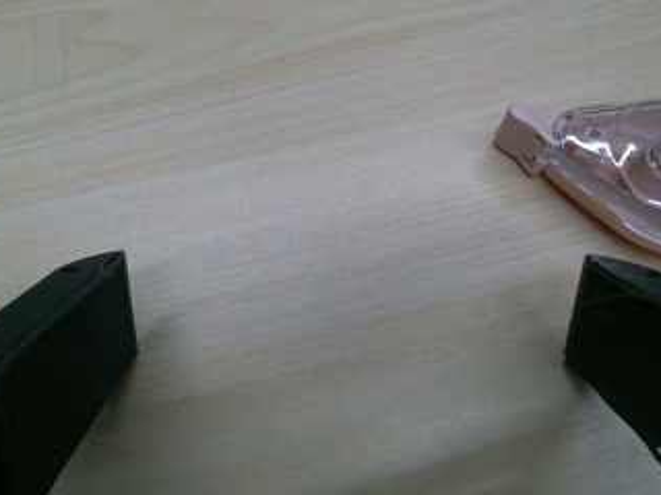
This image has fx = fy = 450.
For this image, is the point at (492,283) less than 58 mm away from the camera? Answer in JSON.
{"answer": false}
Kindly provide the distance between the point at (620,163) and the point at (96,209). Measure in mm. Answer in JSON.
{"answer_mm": 131}
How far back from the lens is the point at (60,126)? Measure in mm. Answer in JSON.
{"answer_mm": 124}
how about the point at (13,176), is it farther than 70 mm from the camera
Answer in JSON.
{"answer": true}
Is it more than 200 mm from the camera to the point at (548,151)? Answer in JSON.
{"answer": false}
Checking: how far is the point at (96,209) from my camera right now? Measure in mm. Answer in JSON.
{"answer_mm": 112}
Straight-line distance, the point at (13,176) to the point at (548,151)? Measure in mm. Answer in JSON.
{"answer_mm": 139}
